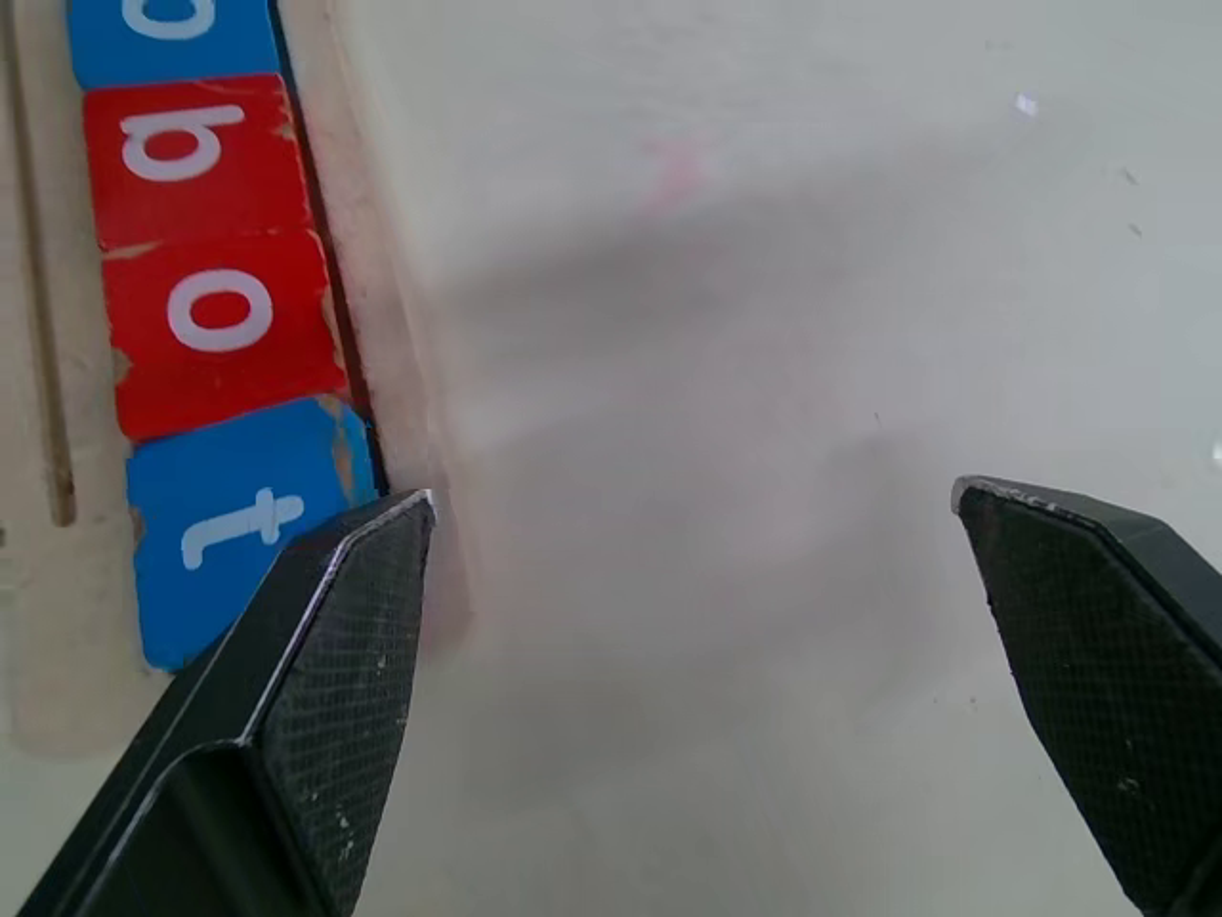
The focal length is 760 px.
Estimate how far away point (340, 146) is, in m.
0.129
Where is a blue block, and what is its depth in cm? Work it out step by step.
Location: (222, 495)
Opposite edges: (136, 580), (337, 401)
Size in pixels = √((337 − 136)² + (580 − 401)²) = 269 px
Real size ≈ 3.4 cm
Depth = focal length × real size ÷ size in pixels = 760 × 3.4 ÷ 269 = 9.6 cm
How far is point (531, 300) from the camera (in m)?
0.134
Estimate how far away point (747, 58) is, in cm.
16.6
